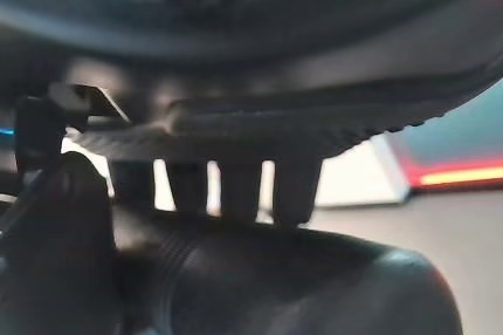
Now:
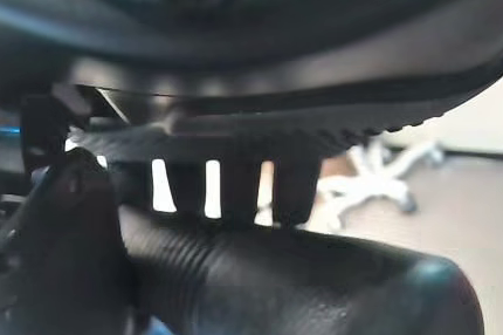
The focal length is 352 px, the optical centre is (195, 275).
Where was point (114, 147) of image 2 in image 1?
on the gripper
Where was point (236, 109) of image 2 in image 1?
on the gripper
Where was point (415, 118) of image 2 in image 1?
on the gripper
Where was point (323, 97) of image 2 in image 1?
on the gripper
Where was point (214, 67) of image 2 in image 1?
on the gripper
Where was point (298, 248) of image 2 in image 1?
on the gripper
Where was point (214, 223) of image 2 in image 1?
on the gripper
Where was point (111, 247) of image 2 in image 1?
on the gripper
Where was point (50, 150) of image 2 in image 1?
on the gripper
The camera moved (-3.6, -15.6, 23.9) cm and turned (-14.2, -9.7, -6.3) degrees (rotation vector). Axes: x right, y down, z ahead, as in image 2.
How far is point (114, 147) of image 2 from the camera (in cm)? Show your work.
In image 1: it moves with the camera, so can't triangulate
Depth by eye ≈ 8.1 cm
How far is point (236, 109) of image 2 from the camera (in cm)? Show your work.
In image 1: it moves with the camera, so can't triangulate
Depth by eye ≈ 6.1 cm
